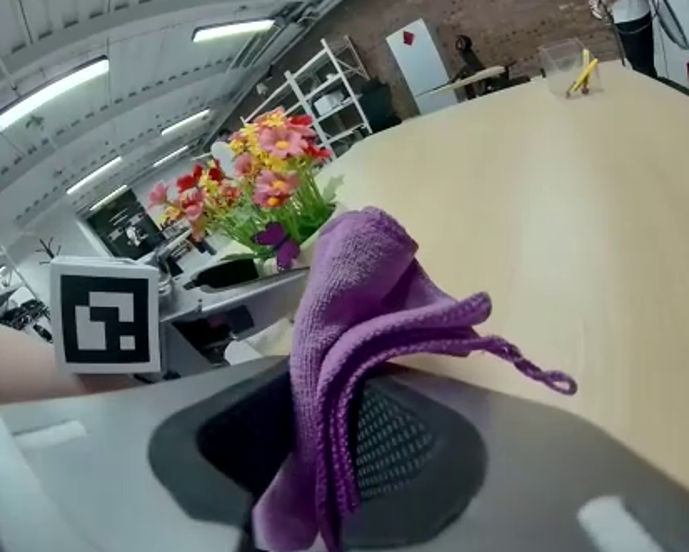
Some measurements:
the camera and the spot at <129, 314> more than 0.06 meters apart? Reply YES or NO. YES
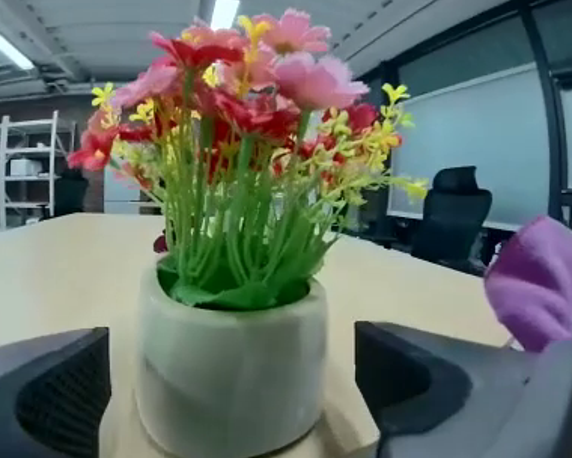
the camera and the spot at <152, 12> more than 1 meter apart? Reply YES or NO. YES
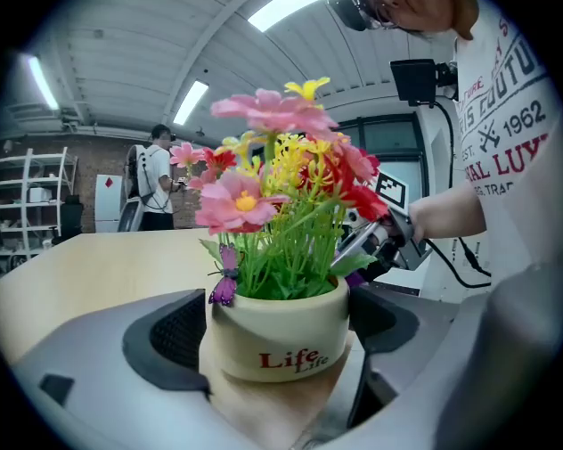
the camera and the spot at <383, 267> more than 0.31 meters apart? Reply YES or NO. NO
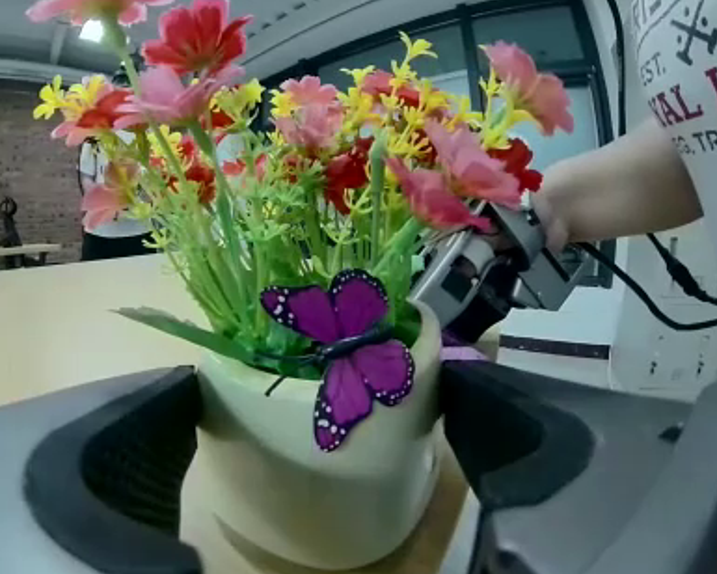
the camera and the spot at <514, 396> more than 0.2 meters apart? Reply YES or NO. NO
